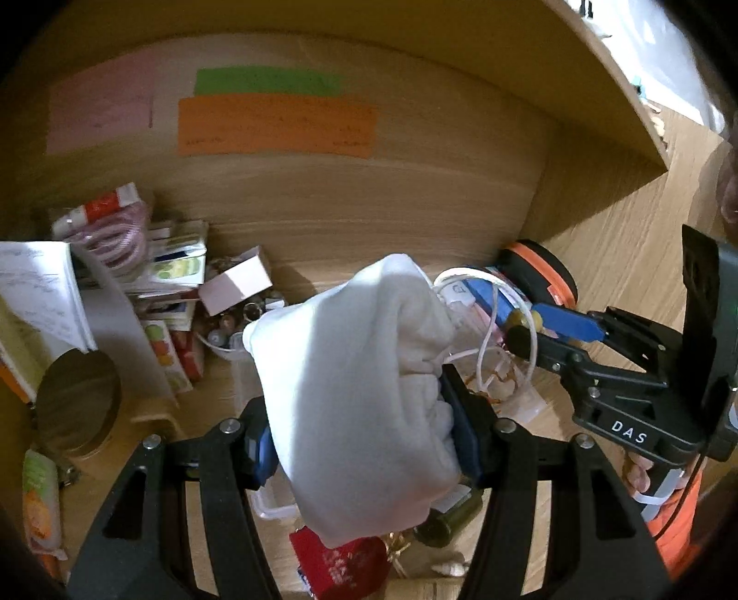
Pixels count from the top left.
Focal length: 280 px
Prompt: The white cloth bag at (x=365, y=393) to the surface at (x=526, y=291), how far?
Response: ~38.4 cm

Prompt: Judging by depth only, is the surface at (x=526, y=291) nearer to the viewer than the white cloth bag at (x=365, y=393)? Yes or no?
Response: no

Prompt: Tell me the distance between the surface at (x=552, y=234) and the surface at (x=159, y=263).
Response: ~52.0 cm

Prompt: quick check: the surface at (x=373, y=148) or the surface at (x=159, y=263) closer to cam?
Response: the surface at (x=159, y=263)

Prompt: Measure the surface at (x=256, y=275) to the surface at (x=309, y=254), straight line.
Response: ~9.8 cm

